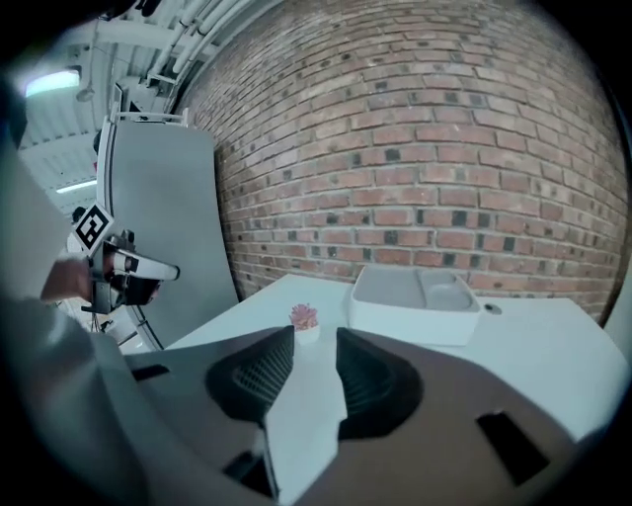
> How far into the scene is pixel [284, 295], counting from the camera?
474 mm
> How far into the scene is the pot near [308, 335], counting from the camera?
285 mm
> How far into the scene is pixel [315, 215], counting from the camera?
508 mm
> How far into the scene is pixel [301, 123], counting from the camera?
428 mm
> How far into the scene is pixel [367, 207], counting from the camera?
424 mm
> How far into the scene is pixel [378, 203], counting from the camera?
402 mm
